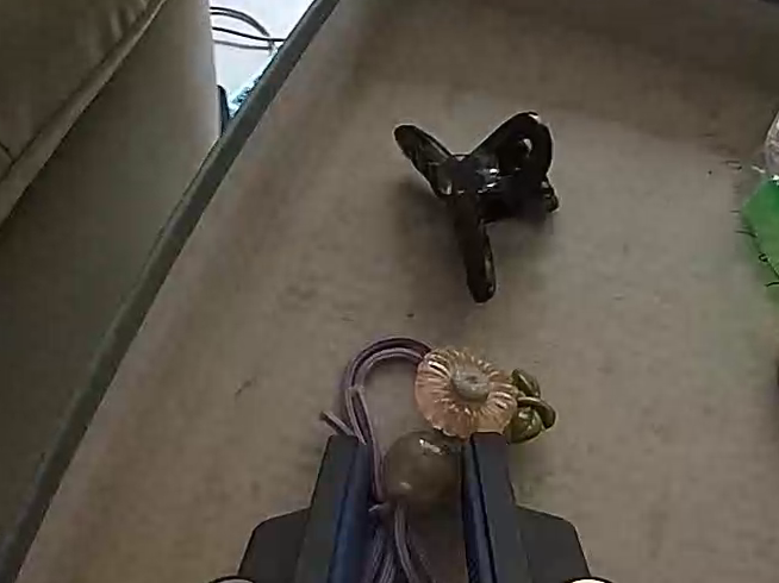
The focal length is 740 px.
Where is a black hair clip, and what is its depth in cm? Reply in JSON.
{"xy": [493, 182], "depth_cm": 14.7}
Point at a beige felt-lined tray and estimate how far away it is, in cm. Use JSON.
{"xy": [473, 11], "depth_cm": 18.4}
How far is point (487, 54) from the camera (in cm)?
18.0
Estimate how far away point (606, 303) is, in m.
0.15
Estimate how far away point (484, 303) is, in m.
0.15
